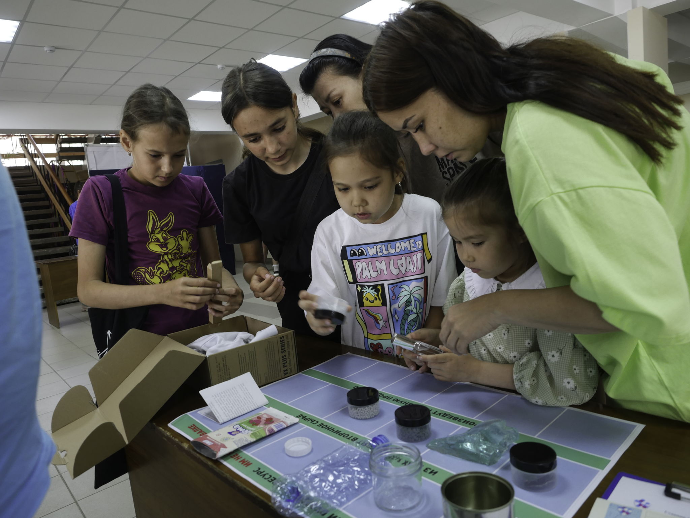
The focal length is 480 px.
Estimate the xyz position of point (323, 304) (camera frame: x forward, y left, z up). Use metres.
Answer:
(1.20, 0.05, -0.11)

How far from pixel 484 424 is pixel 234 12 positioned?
17.6 feet

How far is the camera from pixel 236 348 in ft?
4.27

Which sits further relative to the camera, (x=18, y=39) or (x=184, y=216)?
(x=18, y=39)

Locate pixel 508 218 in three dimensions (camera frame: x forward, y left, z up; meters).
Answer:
(1.10, -0.38, 0.09)

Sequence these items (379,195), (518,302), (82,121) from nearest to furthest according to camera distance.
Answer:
(518,302), (379,195), (82,121)

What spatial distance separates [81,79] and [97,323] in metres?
6.60

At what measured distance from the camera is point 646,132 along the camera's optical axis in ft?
2.35

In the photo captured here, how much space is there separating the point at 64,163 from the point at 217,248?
11.4 m

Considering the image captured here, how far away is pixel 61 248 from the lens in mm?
8562

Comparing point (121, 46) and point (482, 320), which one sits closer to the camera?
point (482, 320)

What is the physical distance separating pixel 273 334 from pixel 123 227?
2.16ft

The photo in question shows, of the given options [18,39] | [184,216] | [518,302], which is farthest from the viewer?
[18,39]

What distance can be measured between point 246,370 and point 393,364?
0.41m

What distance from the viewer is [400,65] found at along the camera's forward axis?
863mm

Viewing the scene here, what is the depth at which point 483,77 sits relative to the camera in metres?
0.81

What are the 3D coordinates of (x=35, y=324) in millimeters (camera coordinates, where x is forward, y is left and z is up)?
(523, 340, -72)

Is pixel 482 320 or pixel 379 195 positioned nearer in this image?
pixel 482 320

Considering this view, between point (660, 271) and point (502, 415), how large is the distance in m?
0.48

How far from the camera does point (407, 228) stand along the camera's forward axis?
154 centimetres

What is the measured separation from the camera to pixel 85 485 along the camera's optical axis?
2.34 meters

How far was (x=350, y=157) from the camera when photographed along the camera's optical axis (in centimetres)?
142

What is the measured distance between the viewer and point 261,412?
44.1 inches
